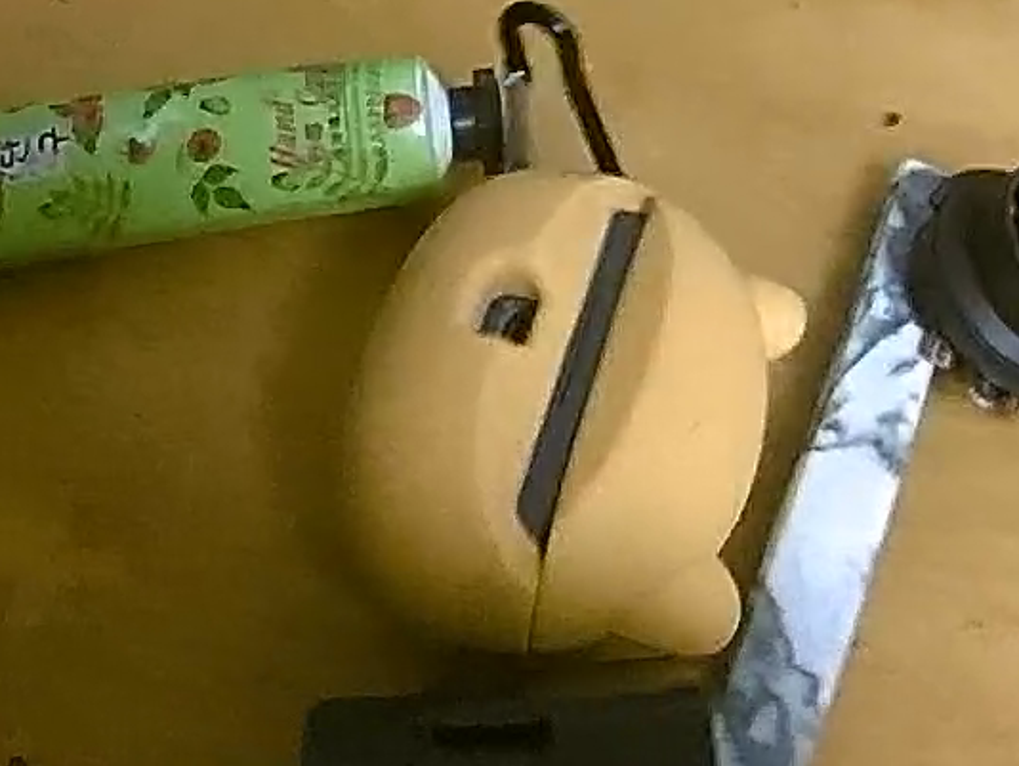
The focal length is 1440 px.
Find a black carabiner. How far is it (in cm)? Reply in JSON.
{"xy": [548, 56], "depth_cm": 25.3}
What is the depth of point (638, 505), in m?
0.174
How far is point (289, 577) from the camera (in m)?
0.207
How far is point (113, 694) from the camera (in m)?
0.198
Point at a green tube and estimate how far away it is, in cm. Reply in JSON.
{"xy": [165, 170], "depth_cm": 22.1}
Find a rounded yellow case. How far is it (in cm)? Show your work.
Position in the image: (558, 407)
Endpoints: (364, 371), (755, 457)
Apparent size = sqrt((755 - 364)**2 + (457 - 371)**2) = 400 px
Real size ~ 5.1 cm
Depth = focal length * real size / apparent size = 1440 * 5.1 / 400 = 18.4 cm
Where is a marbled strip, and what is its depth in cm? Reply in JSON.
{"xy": [836, 476], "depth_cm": 20.8}
